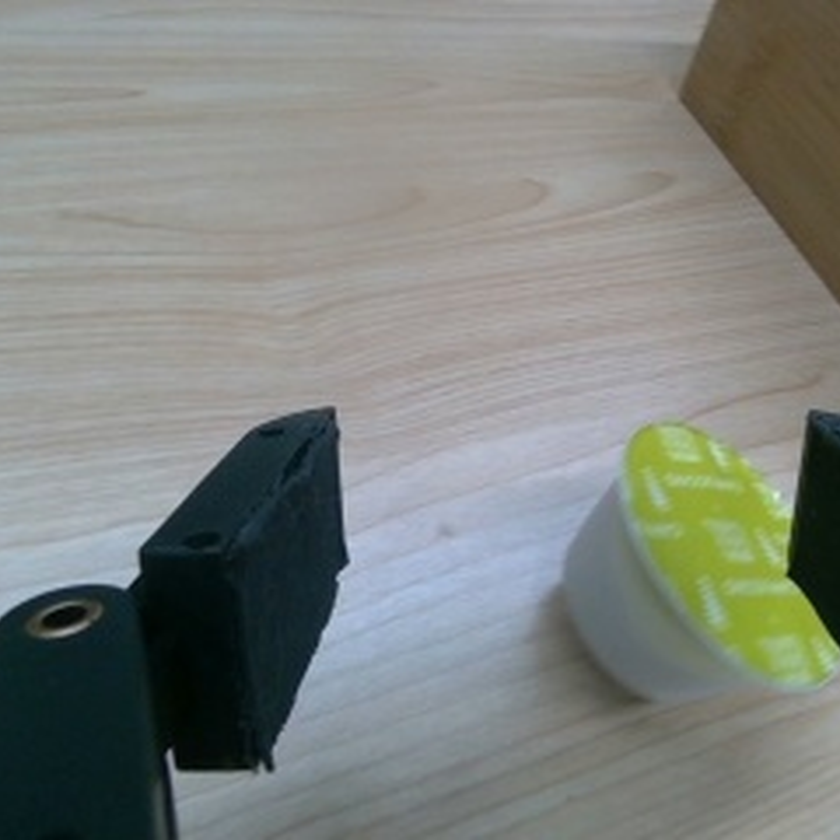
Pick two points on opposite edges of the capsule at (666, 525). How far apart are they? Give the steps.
Real size ~ 4.6 cm
Edges: (634, 434), (724, 691)
Apparent size = sqrt((724 - 634)**2 + (691 - 434)**2) = 272 px
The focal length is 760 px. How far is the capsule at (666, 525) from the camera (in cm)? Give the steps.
Distance from the camera = focal length * real size / apparent size = 760 * 4.6 / 272 = 12.9 cm
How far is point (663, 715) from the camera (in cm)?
14.9
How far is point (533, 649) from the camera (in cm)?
15.3
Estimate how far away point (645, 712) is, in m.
0.149
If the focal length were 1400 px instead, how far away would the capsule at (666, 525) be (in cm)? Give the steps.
Distance from the camera = focal length * real size / apparent size = 1400 * 4.6 / 272 = 23.7 cm
